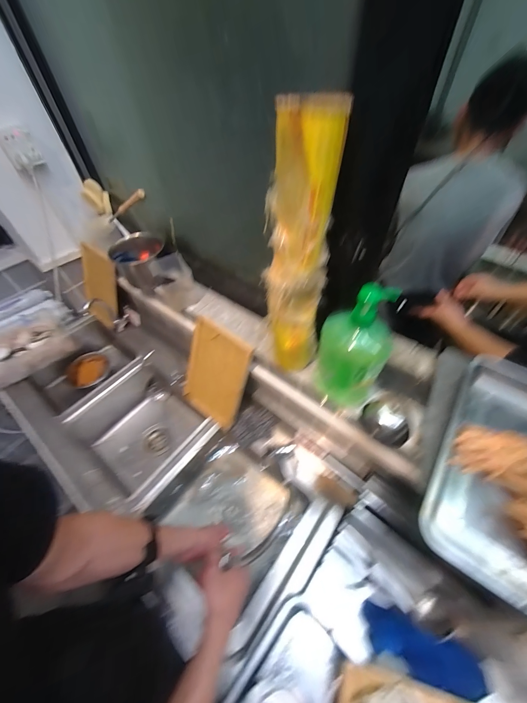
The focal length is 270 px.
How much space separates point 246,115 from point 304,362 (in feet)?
1.47

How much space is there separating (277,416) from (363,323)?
17.35 inches

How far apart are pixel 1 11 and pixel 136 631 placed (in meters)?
1.39

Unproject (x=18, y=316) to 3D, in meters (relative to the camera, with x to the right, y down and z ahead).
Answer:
(-0.935, -0.133, 1.040)

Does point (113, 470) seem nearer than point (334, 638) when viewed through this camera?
No

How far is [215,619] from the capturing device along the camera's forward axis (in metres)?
0.39

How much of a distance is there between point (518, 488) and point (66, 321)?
4.765ft

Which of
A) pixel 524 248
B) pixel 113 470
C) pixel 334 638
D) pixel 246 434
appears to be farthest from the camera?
pixel 524 248

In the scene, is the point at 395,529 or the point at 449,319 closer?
the point at 395,529

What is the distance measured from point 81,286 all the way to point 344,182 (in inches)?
42.26

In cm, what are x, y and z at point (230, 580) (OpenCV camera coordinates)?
(-5.6, 38.5, 46.0)

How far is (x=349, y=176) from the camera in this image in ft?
1.51

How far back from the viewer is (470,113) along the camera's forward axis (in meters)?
0.84

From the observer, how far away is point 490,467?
446 millimetres

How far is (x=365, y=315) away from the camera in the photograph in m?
0.42

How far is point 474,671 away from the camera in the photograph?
1.552 feet

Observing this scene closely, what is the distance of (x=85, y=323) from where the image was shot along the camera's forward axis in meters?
1.15

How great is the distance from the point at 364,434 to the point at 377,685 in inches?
15.50

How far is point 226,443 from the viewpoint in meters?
0.85

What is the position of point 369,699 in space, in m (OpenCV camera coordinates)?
(0.166, 0.546, 0.428)

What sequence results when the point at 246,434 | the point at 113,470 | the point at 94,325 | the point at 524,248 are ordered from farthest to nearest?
1. the point at 524,248
2. the point at 94,325
3. the point at 113,470
4. the point at 246,434

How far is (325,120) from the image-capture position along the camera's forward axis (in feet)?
0.97

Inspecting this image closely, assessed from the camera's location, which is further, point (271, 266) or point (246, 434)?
point (246, 434)
